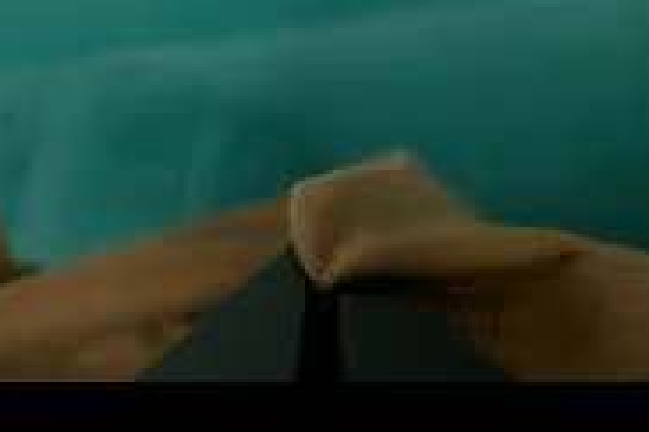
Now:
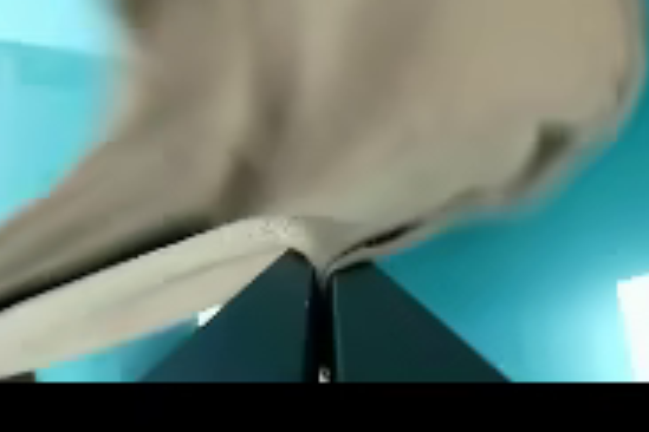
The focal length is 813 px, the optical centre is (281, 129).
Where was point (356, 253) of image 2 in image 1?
on the gripper
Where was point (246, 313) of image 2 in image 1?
on the gripper
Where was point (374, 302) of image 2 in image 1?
on the gripper
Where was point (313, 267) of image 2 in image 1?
on the gripper
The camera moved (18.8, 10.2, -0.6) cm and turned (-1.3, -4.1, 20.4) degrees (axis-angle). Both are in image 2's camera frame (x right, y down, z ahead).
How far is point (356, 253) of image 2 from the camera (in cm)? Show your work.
Same point in image 1: it moves with the camera, so can't triangulate
Estimated depth ≈ 15.9 cm
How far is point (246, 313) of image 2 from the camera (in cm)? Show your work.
Same point in image 1: it moves with the camera, so can't triangulate
Estimated depth ≈ 12.6 cm
